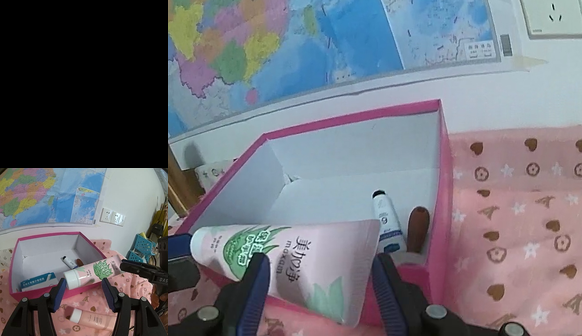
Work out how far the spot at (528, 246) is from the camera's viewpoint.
24cm

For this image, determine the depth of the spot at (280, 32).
36cm

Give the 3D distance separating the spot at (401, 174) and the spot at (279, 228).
28cm

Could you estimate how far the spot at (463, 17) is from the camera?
29cm

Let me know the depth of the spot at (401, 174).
40cm

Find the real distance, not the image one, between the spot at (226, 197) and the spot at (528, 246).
38cm

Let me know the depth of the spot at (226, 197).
34cm

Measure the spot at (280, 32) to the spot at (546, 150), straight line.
41cm

